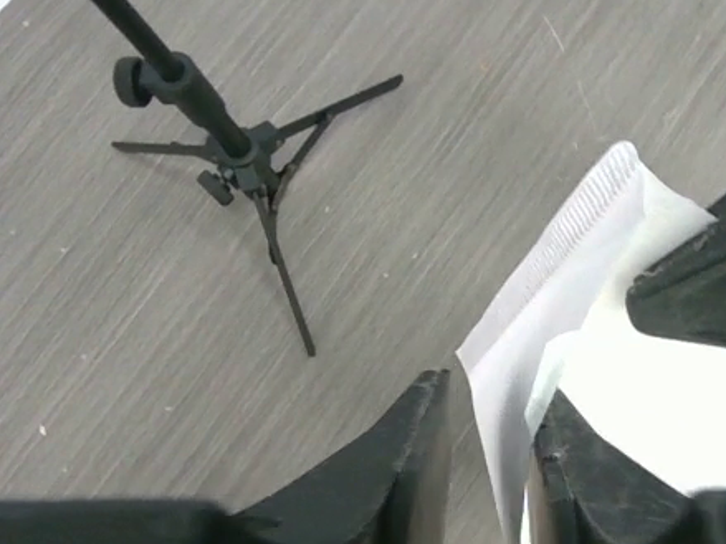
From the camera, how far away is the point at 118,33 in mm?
522

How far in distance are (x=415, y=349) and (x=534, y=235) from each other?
10.4 centimetres

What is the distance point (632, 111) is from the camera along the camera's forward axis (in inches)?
17.75

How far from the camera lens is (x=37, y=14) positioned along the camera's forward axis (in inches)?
21.05

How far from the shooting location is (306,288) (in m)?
0.46

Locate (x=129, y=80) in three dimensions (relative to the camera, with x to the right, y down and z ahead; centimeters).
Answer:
(-9.8, -8.2, 33.3)

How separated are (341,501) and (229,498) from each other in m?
0.38

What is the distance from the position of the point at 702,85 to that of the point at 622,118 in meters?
0.06

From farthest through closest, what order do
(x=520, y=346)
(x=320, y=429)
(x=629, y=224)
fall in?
(x=320, y=429) > (x=520, y=346) > (x=629, y=224)

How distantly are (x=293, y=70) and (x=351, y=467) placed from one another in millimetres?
434

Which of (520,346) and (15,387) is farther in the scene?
(15,387)

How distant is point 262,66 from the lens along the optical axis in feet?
1.64

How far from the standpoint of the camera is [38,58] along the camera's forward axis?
52.6 cm

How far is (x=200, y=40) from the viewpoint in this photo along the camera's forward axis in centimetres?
51.2

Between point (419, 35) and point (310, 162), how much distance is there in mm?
114

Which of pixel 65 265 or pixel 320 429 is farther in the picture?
pixel 65 265

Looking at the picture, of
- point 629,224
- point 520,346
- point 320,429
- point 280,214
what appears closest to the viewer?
point 629,224

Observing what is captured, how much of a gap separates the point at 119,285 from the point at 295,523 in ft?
1.42

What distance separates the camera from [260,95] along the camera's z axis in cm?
49.5

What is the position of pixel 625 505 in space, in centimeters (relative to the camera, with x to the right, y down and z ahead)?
(2.9, 2.6, 7.6)

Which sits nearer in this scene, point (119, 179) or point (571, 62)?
point (571, 62)

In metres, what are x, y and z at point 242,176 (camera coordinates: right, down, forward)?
(-0.063, -0.052, 0.409)

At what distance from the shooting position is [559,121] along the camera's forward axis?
45.8 centimetres
